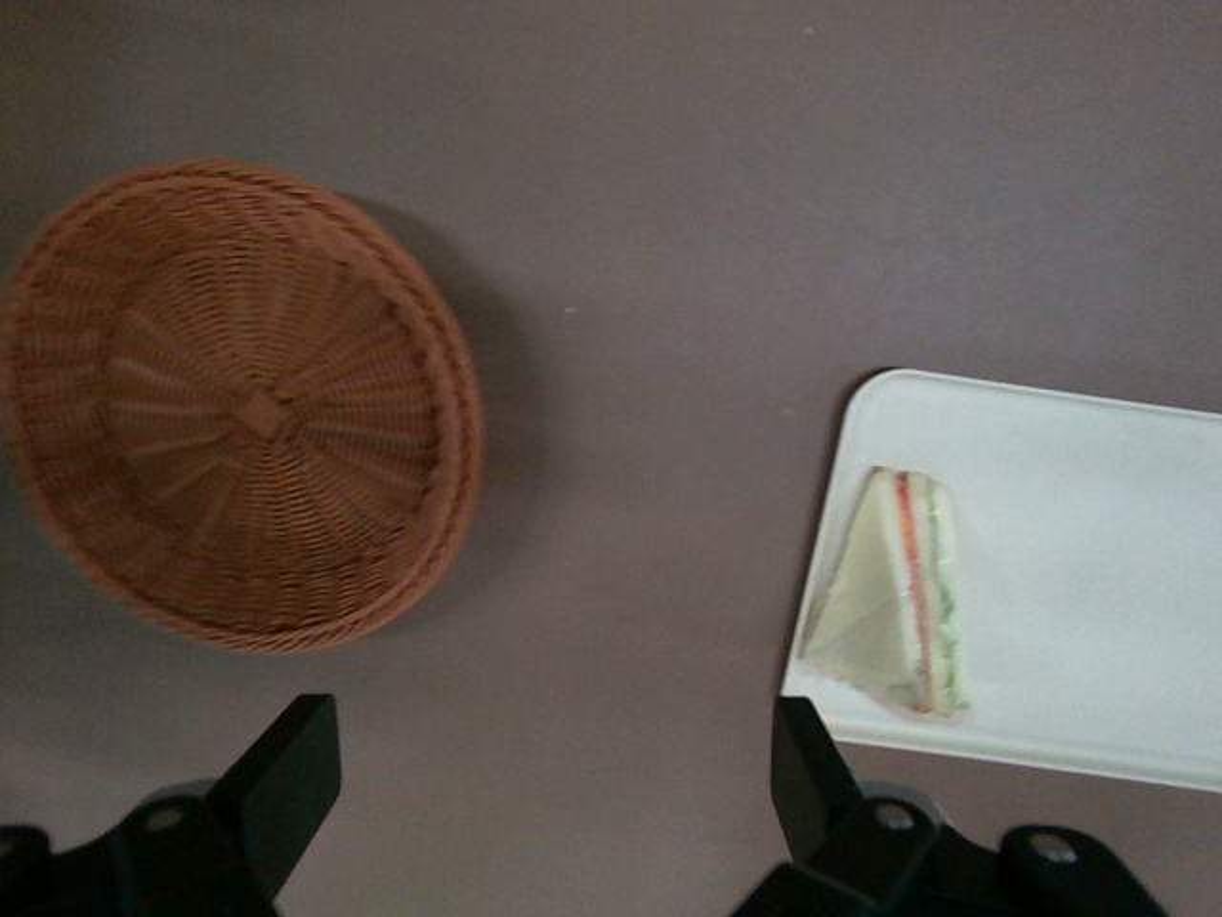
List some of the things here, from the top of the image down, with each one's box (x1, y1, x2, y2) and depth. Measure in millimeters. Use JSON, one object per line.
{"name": "brown wicker basket", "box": [2, 160, 485, 653], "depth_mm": 464}
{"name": "white tray", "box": [783, 371, 1222, 791], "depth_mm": 481}
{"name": "wrapped sandwich", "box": [802, 468, 968, 716], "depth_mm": 436}

